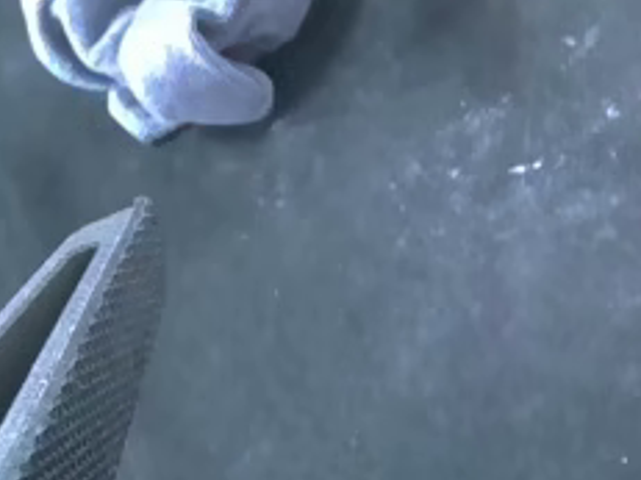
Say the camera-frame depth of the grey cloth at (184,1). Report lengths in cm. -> 34.6cm.
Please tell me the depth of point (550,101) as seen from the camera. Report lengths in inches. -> 12.7in.
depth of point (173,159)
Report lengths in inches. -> 15.2in.
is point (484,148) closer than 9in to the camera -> No.
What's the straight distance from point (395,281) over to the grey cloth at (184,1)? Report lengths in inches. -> 5.2in.
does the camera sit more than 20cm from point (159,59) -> Yes.
